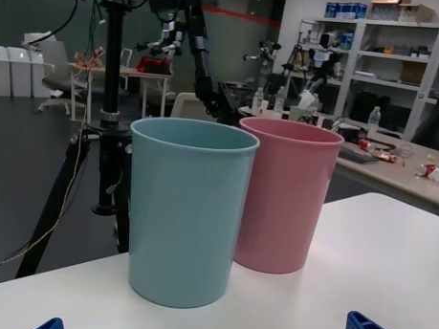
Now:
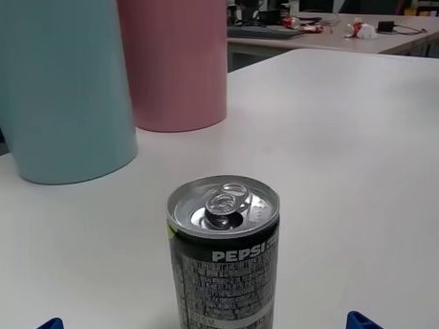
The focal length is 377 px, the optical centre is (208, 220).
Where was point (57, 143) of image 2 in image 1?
[173, 278]
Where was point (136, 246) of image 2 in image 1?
out of view
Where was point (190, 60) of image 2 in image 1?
[290, 223]
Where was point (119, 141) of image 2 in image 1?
[219, 282]
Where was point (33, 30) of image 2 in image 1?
[189, 203]
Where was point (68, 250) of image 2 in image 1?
out of view
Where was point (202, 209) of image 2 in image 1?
out of view
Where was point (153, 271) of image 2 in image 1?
out of view
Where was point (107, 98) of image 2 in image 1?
[222, 251]
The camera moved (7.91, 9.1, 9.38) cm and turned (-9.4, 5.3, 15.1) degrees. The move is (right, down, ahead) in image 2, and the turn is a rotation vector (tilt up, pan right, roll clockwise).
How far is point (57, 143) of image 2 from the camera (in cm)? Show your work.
Same point in image 1: (173, 278)
Lens distortion: small
Without the rotation = (173, 278) rotated by (9.4, -5.3, -15.1) degrees = (147, 228)
Parallax in x = 147 - 57 = 90 px
Pixels from centre = 147 - 208 = -61 px
Depth = (focal length · move right - pixels from centre · move ahead) / parallax = (377 · 7.91 - (-61) · 9.38) / 90 = (2982.07 - (-572.18)) / 90 = 3554.25 / 90 = 39.5 cm
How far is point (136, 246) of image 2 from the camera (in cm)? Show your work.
Same point in image 1: out of view, so can't triangulate
Depth by eye ≈ 31.5 cm
